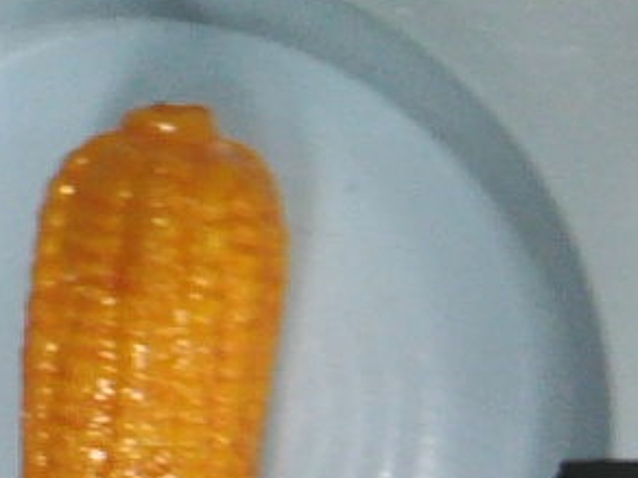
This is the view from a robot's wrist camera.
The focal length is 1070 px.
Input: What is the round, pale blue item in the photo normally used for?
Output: Serving or holding food
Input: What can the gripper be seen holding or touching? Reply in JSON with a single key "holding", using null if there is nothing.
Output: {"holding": null}
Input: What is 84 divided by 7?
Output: 12
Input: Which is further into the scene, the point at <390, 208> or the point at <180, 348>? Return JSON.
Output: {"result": "point at <390, 208>"}
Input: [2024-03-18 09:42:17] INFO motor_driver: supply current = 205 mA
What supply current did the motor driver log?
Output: The motor driver logged a supply current of 205 mA.
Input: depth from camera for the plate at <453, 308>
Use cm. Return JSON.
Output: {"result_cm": 21.2}
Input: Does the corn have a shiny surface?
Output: Yes, it's shiny
